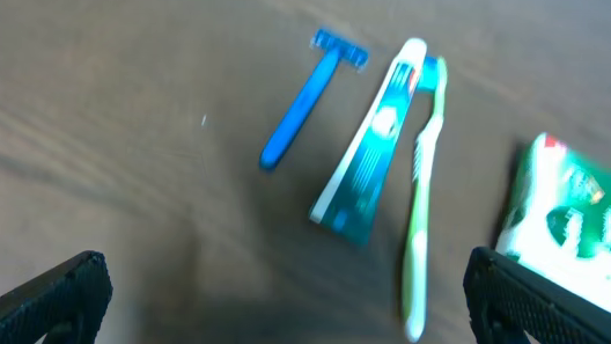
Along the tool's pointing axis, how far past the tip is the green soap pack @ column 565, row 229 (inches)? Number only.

3

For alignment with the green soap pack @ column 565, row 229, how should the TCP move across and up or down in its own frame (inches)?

6 to the right and 2 down

